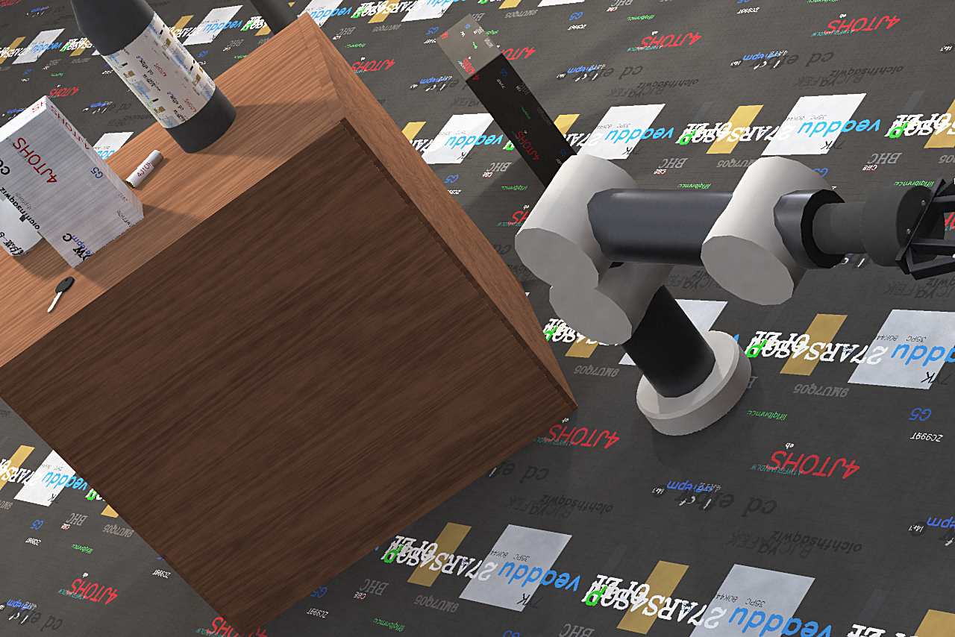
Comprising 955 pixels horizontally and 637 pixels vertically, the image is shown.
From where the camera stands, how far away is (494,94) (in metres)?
2.73

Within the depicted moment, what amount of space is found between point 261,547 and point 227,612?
0.10 metres

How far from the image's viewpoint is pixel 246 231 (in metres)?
2.26

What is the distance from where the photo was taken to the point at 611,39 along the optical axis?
305.9 cm

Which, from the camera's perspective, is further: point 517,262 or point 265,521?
point 517,262

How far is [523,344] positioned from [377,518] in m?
0.27

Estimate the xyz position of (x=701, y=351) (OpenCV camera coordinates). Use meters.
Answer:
(0.241, 0.036, 2.283)

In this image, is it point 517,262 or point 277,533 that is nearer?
point 277,533

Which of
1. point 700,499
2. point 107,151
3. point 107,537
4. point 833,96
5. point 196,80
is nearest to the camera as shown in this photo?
point 700,499

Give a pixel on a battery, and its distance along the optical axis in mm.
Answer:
(145, 169), 2414 mm

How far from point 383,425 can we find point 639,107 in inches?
27.43

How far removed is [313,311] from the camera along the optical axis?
2.32 meters

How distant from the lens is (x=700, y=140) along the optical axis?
2.72 m

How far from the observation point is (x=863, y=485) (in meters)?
2.08

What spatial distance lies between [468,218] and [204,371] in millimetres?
469

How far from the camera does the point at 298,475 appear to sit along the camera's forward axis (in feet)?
7.94

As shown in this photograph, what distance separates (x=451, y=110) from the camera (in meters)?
3.19

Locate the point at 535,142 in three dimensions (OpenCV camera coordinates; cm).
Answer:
(7.6, -23.0, 277.6)
